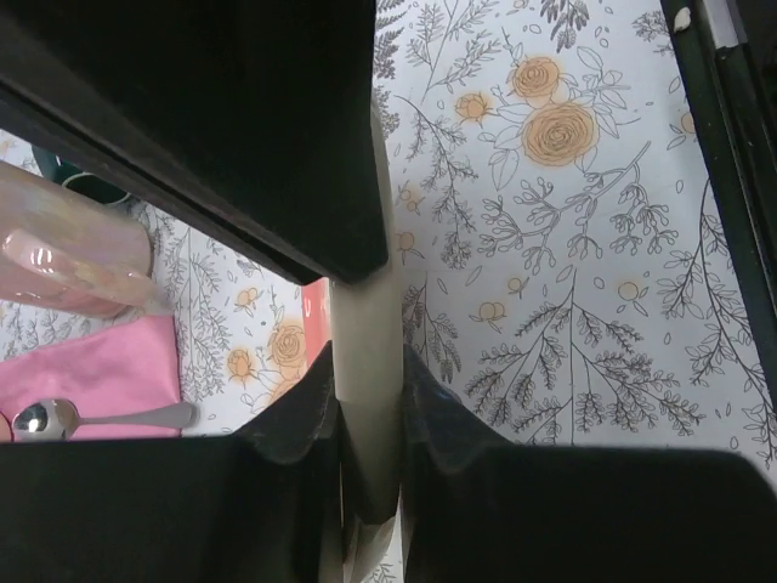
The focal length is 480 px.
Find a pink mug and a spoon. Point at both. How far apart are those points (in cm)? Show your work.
Pink mug: at (74, 255), depth ≈ 28.0 cm
Spoon: at (50, 419), depth ≈ 34.5 cm
Gap in the image plane ≈ 13.0 cm
Depth gap = 34.5 - 28.0 = 6.5 cm
Distance = sqrt(gap in the image plane^2 + depth gap^2) = sqrt(13.0^2 + 6.5^2) = 14.5 cm
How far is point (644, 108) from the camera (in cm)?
25.0
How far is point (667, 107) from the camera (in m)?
0.246
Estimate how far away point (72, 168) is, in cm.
33.7
